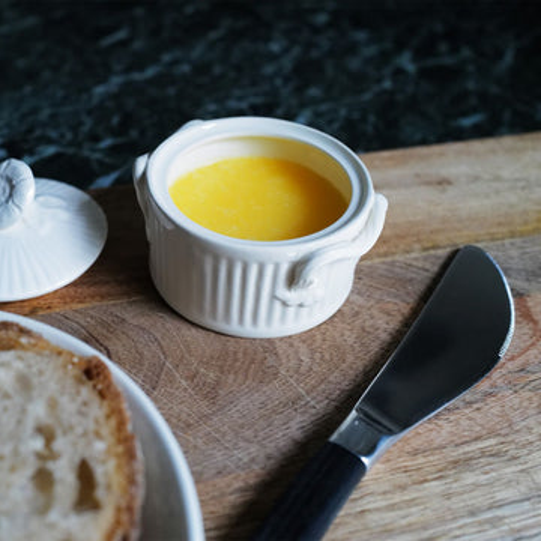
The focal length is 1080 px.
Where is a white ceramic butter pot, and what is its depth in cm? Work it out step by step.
Position in the image: (254, 265)
Edge pixels: (140, 202), (356, 259)
Size in the image = √((356 − 140)² + (259 − 202)²) = 223 px
True size ≈ 8.8 cm
Distance from the camera = focal length × true size ÷ size in the image = 1080 × 8.8 ÷ 223 = 42.6 cm
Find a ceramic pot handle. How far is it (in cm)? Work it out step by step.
Position in the image: (331, 254)
Edge pixels: (284, 302), (386, 208)
Size in the image = √((386 − 284)² + (302 − 208)²) = 139 px
True size ≈ 5.4 cm
Distance from the camera = focal length × true size ÷ size in the image = 1080 × 5.4 ÷ 139 = 42.0 cm
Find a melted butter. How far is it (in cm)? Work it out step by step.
Position in the image: (259, 199)
Edge pixels: (170, 193), (347, 205)
Size in the image = √((347 − 170)² + (205 − 193)²) = 177 px
True size ≈ 7.2 cm
Distance from the camera = focal length × true size ÷ size in the image = 1080 × 7.2 ÷ 177 = 43.9 cm
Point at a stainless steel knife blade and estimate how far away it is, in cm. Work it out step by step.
Position in the image: (436, 355)
Edge pixels: (356, 454), (501, 271)
Size in the image = √((501 − 356)² + (454 − 271)²) = 233 px
True size ≈ 9.1 cm
Distance from the camera = focal length × true size ÷ size in the image = 1080 × 9.1 ÷ 233 = 42.2 cm
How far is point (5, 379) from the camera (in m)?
0.373
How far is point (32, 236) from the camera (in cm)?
45.7
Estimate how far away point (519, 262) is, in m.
0.473
